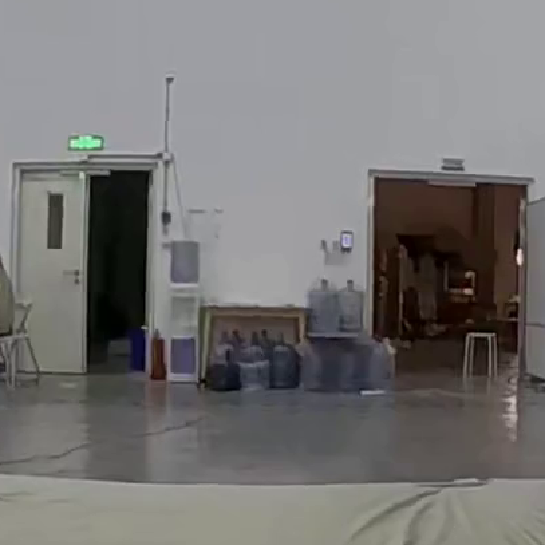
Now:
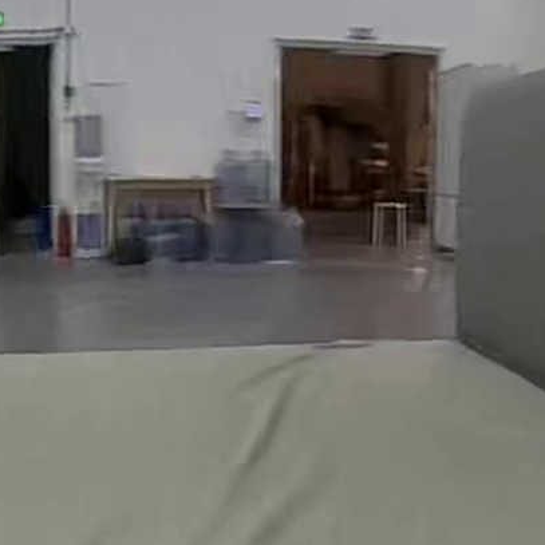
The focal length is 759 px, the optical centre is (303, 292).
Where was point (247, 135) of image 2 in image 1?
[339, 265]
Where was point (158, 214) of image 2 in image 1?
[253, 341]
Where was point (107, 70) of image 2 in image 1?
[204, 197]
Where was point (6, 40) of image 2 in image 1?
[105, 165]
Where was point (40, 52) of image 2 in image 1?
[139, 178]
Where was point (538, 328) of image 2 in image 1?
out of view
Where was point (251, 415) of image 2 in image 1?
out of view
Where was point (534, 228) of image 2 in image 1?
out of view
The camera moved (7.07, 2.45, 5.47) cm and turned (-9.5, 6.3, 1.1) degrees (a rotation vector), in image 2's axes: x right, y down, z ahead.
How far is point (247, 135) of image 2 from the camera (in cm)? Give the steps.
Same point in image 1: (339, 265)
Lens distortion: small
With the camera's turn undone = (339, 265) rotated by (9.5, -6.3, -1.1) degrees = (253, 137)
Parallax in x = 253 - 247 = 6 px, too small to triangulate
Depth ≈ 723.4 cm
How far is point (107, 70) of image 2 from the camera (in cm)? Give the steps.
Same point in image 1: (204, 197)
Lens distortion: too large to triangulate
Depth ≈ 684.4 cm
